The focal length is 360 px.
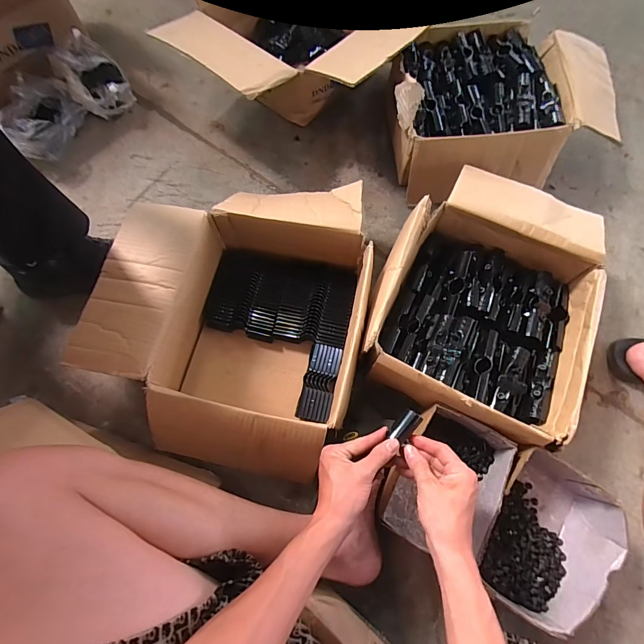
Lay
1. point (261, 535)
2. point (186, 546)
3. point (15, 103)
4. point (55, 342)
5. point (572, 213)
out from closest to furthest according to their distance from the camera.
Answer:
point (186, 546) < point (261, 535) < point (572, 213) < point (55, 342) < point (15, 103)

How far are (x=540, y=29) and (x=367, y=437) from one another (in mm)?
1160

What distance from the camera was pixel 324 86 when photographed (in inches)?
30.95

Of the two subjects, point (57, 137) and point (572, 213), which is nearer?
point (572, 213)

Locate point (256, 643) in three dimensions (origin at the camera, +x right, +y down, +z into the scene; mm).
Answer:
(-58, 285, 319)

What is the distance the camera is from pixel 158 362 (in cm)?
54.2

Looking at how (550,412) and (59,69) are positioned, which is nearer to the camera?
(550,412)

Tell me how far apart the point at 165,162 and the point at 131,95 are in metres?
0.210

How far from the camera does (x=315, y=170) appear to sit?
82.5cm

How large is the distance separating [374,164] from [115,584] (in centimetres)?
83.9

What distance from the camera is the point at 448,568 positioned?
37.1 cm

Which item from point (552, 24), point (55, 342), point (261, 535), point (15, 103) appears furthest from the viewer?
point (552, 24)

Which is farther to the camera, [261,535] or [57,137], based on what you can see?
[57,137]

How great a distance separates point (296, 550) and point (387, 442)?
16.7cm

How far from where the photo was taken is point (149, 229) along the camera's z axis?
0.615 meters

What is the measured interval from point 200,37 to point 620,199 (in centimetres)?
95.6

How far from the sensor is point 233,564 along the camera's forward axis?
1.279ft

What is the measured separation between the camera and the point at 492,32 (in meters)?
0.799

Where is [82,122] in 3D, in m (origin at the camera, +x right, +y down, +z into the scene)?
(-0.569, -0.473, 0.857)

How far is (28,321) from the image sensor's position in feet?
2.288

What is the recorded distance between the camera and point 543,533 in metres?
0.568

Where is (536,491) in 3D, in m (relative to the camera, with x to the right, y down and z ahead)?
(0.357, 0.283, 0.602)

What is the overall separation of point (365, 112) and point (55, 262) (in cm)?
72.9
